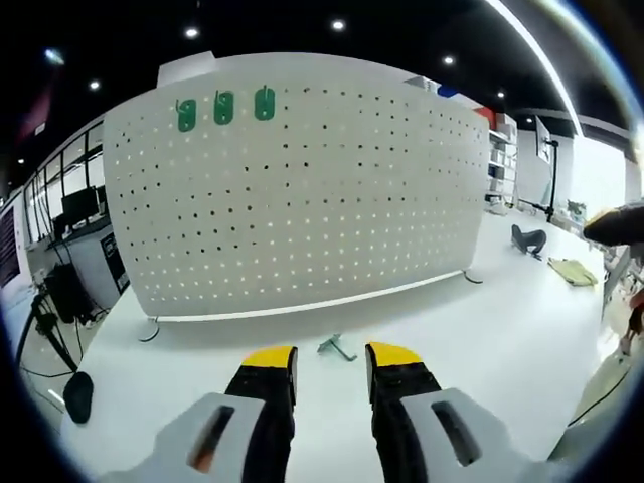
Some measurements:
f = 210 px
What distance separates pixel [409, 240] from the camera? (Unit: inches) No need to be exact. I'd say 14 in.
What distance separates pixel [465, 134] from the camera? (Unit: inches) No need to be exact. I'd say 12 in.
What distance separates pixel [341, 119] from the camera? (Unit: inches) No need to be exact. I'd say 10 in.
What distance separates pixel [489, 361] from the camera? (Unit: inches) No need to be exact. I'd say 8 in.
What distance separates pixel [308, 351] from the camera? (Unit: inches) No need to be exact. I'd say 10 in.
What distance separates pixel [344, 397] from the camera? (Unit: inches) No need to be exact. I'd say 8 in.
